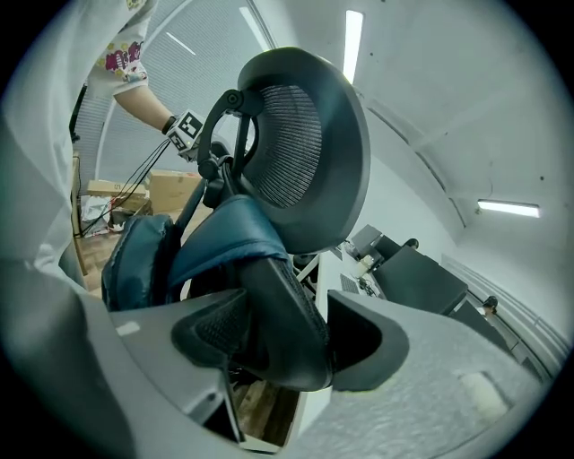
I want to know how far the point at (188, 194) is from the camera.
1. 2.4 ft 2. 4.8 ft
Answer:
2
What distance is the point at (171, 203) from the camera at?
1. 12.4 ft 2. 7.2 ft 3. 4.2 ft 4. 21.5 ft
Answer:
3
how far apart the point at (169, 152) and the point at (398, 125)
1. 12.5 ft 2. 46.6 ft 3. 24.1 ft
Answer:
1
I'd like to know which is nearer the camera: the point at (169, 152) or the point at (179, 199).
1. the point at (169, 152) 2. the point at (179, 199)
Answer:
1
